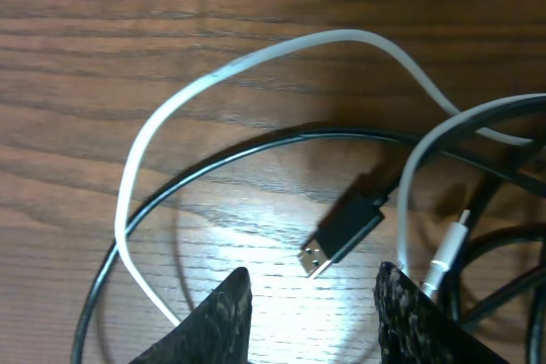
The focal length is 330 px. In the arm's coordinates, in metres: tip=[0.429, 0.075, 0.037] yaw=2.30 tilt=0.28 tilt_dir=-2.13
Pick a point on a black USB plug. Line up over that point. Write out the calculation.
Black USB plug: at (340, 232)
Spot straight below the gripper: (314, 246)
Offset right in the image ≈ 0.011 m
Offset up in the image ≈ 0.009 m
Image right, in the arm's axes = (cos(yaw), sin(yaw)) = (cos(2.30), sin(2.30)) = (-0.666, 0.746)
Image up, in the arm's axes = (-sin(yaw), cos(yaw)) = (-0.746, -0.666)
Move = offset right × image right + offset up × image up = 0.011 × (-0.666, 0.746) + 0.009 × (-0.746, -0.666) = (-0.014, 0.002) m
Target = tip + move = (0.429, 0.075) + (-0.014, 0.002) = (0.415, 0.077) m
Length of the move = √((-0.014)² + 0.002²) = 0.014 m
Lined up already (within 0.02 m)? 0.014 < 0.02, so yes
